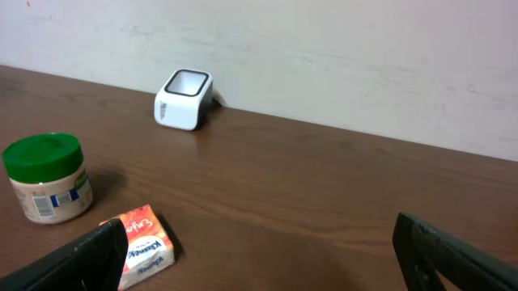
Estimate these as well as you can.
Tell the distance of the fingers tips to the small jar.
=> The gap is 0.256m.
